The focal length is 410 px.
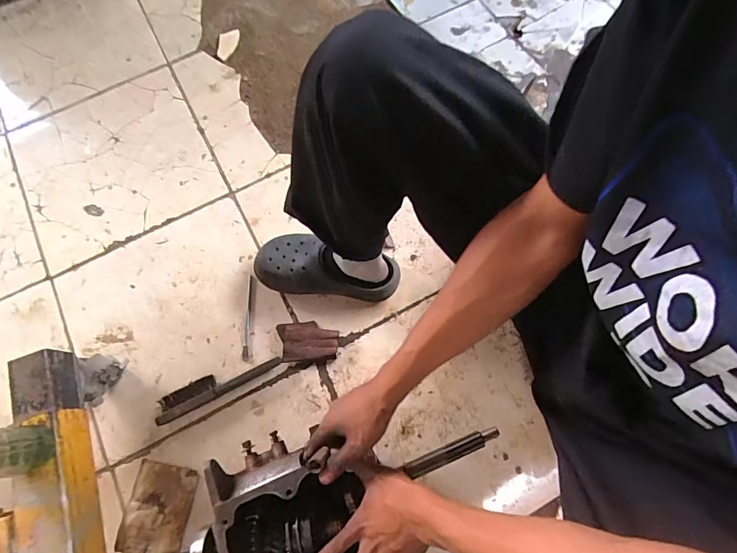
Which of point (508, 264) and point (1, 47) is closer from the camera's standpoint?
point (508, 264)

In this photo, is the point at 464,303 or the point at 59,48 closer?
the point at 464,303

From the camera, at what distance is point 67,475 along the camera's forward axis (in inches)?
22.96

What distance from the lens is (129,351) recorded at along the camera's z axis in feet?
2.58

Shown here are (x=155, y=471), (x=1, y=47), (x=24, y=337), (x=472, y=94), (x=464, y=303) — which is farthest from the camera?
(x=1, y=47)

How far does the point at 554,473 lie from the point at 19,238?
1144 mm

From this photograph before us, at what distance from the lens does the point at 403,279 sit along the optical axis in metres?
0.82

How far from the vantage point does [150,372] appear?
77.4cm

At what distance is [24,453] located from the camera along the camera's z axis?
0.53 m

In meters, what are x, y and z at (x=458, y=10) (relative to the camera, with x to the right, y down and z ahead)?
(0.221, -0.654, 1.008)

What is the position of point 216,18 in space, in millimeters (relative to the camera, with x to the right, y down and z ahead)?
(-387, -654, 1041)

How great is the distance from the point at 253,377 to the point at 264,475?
23.3 centimetres

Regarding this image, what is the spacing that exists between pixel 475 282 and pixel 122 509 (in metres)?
0.72

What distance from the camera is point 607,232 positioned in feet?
0.98

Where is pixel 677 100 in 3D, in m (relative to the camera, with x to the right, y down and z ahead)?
(0.164, -0.094, 0.217)

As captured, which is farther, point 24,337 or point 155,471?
point 24,337

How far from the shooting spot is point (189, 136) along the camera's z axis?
92.4 cm

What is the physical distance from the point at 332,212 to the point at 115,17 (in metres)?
0.96

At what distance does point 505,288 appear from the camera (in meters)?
0.39

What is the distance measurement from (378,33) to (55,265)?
0.85 metres

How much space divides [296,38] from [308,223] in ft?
2.17

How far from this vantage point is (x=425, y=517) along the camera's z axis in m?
0.41

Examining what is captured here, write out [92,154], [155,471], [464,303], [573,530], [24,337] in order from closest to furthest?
1. [573,530]
2. [464,303]
3. [155,471]
4. [24,337]
5. [92,154]
